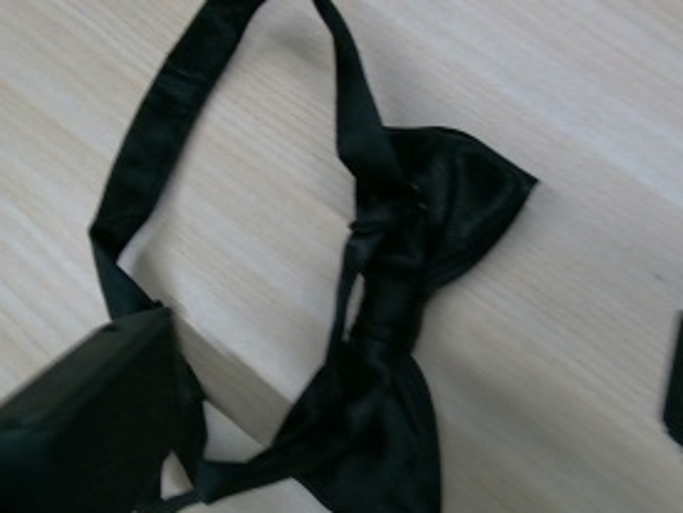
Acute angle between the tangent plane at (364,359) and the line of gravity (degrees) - 81 degrees
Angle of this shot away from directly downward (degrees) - 14 degrees
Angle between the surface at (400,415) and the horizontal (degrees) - 16 degrees
